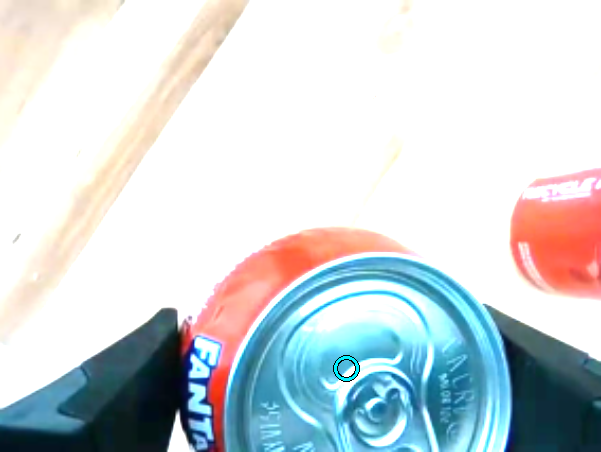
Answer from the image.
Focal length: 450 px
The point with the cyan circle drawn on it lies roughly 0.028 m from the fingertips.
